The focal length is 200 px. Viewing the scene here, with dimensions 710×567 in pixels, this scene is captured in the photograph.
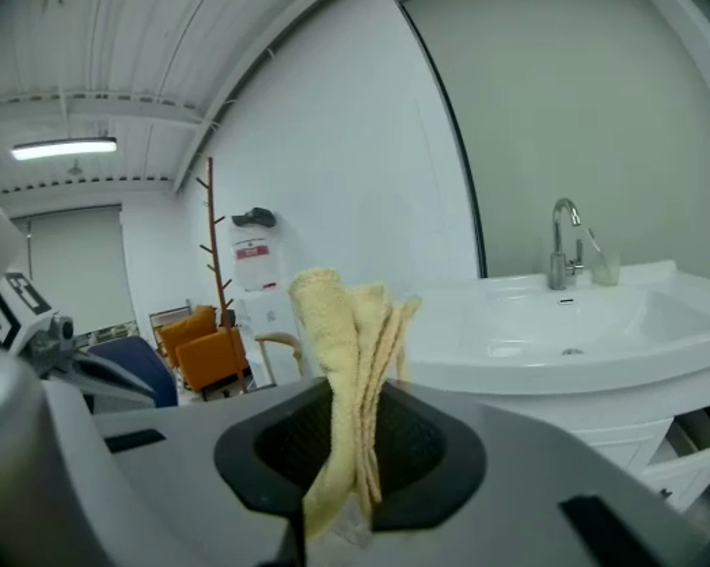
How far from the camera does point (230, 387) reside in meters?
1.616

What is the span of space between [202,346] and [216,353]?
0.427 feet

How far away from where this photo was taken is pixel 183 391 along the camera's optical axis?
1425mm

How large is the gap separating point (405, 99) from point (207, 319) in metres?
2.080

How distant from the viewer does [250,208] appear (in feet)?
4.719

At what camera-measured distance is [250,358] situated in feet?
4.048

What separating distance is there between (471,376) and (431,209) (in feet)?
2.066

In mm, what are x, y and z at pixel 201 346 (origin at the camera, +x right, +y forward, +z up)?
(-1242, 1417, -519)

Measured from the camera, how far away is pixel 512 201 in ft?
2.120

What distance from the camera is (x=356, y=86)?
0.761 metres

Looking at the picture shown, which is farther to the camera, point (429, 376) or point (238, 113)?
point (238, 113)

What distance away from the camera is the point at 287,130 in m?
1.077

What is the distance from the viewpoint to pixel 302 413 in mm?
72

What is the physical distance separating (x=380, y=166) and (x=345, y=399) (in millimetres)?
898

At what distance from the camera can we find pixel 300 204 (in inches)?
43.40

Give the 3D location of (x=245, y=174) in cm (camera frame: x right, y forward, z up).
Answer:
(-89.8, 143.2, 88.0)

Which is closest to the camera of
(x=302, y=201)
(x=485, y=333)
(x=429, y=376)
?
(x=429, y=376)

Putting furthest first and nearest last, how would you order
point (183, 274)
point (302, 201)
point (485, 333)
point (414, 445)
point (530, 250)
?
point (183, 274), point (302, 201), point (530, 250), point (485, 333), point (414, 445)

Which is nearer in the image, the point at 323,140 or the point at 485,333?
the point at 485,333

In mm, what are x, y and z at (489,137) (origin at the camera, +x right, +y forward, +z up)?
(549, 634, 595)

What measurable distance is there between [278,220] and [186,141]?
7.929ft

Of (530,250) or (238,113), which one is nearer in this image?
(530,250)

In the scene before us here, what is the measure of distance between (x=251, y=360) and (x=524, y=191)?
66.27 inches
